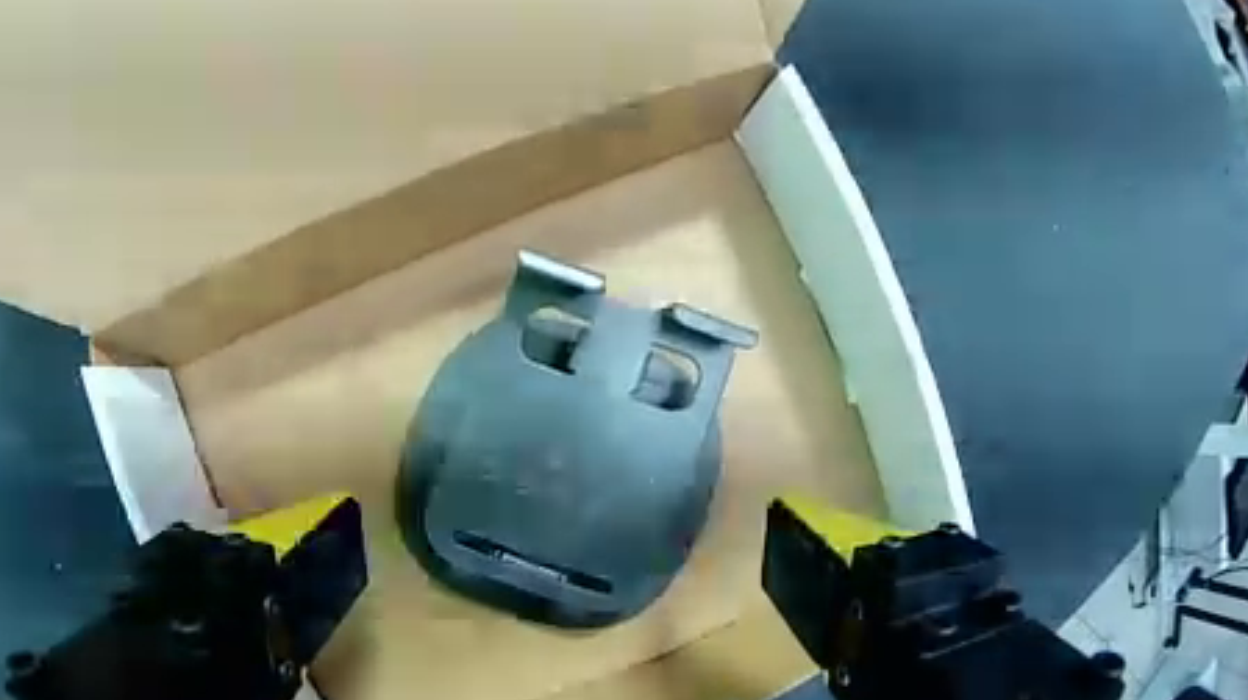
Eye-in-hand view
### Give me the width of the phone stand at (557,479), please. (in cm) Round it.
8

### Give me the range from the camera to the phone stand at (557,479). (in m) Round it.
0.13

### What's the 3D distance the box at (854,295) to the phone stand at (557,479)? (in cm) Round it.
9

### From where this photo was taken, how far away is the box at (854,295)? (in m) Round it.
0.13

